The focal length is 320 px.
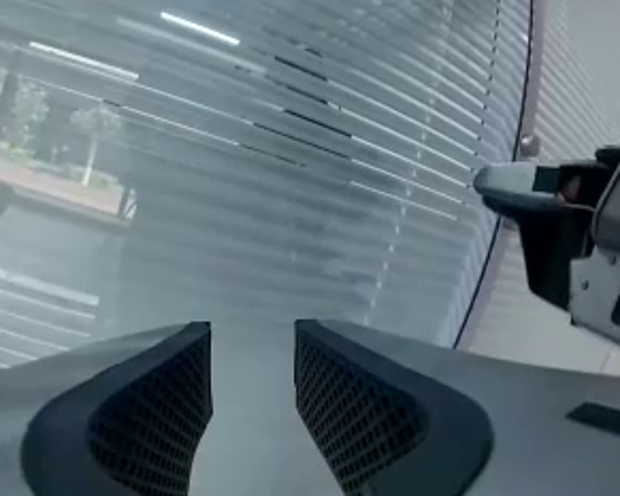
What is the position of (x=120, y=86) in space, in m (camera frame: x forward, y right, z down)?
(0.203, -0.150, -0.125)

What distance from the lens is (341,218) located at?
0.331m

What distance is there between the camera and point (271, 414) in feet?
1.196

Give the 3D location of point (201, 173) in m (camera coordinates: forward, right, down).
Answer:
(0.256, -0.091, -0.061)

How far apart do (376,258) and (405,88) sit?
0.630ft

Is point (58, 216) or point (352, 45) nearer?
point (58, 216)

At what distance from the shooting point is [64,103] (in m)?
0.188

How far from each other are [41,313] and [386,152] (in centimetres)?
37.2

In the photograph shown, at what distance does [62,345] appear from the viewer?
0.245 m

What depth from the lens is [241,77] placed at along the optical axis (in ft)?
0.805

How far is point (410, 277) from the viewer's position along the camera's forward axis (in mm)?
398

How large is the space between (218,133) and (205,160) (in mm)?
27

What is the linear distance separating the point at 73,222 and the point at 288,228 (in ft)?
0.631

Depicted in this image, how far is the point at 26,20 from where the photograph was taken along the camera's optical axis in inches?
5.88

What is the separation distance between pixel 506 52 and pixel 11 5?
23.42 inches

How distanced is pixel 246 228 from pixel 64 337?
19.5 cm

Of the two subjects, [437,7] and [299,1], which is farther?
[437,7]

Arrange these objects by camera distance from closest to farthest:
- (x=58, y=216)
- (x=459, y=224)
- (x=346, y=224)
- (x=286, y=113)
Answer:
(x=58, y=216) → (x=286, y=113) → (x=346, y=224) → (x=459, y=224)

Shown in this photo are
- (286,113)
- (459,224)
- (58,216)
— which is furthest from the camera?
(459,224)

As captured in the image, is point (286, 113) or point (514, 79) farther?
point (514, 79)

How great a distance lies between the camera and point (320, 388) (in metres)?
0.098

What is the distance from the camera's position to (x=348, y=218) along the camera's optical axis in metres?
0.334

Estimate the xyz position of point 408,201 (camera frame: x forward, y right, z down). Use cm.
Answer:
(36.6, 11.2, -5.0)
